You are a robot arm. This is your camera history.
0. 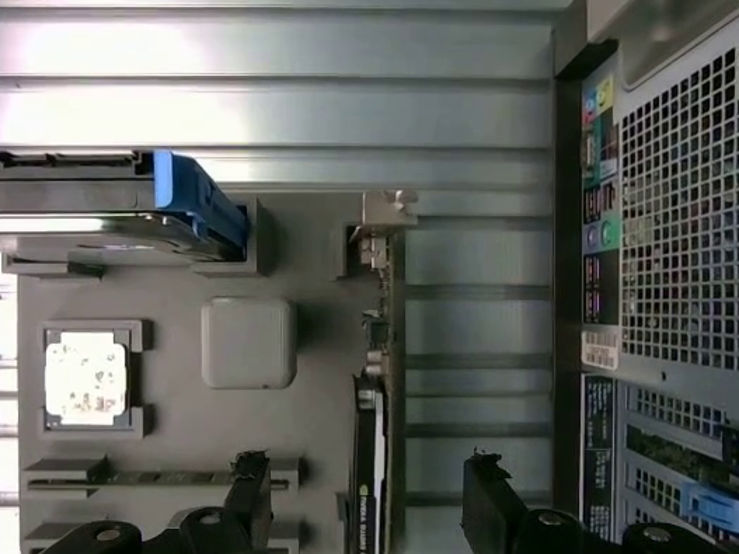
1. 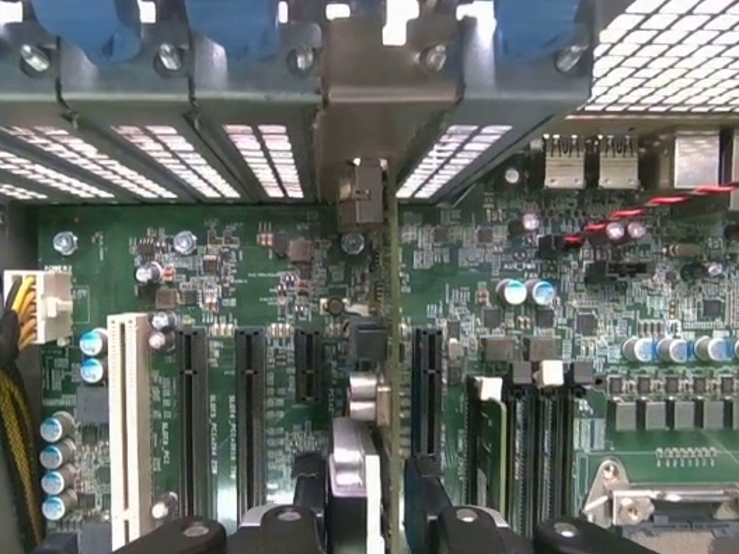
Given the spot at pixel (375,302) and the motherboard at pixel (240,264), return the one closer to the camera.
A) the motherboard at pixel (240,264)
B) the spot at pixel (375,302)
B
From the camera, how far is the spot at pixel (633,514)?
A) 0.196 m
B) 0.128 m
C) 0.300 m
A
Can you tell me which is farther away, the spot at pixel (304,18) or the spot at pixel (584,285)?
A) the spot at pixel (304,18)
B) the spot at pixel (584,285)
B
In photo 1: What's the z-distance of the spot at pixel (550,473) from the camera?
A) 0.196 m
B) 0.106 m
A
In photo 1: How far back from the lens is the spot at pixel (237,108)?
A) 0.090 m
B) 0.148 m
A
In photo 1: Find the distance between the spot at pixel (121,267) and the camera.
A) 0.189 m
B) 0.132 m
A
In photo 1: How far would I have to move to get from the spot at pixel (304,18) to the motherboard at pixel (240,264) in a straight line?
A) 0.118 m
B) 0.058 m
A
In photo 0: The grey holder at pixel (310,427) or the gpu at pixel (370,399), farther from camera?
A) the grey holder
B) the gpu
A
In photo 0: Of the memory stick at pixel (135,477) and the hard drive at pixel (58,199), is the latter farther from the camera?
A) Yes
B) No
B
